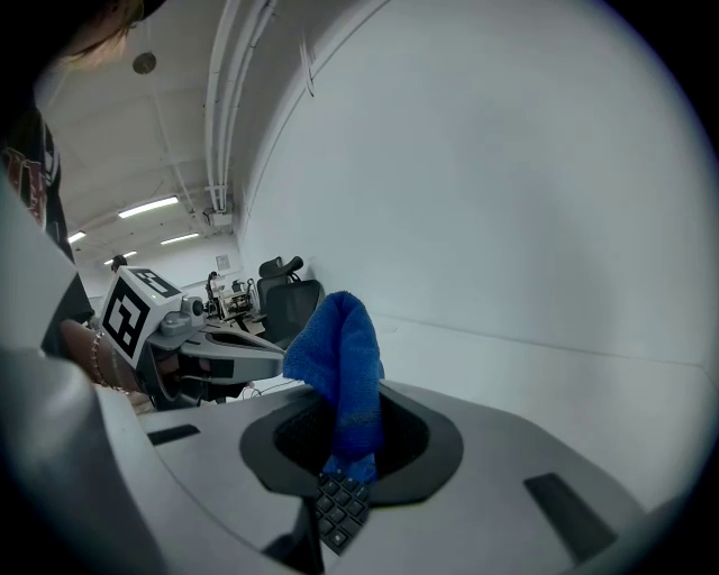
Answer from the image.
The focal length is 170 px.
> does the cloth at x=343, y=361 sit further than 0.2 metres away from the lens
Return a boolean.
false
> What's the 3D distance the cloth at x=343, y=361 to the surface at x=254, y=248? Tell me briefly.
Approximately 3.123 metres.
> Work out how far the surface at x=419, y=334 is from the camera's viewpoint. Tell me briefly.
Close to 0.499 metres.
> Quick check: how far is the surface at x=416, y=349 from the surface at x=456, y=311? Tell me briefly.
Best guess: 0.168 metres.
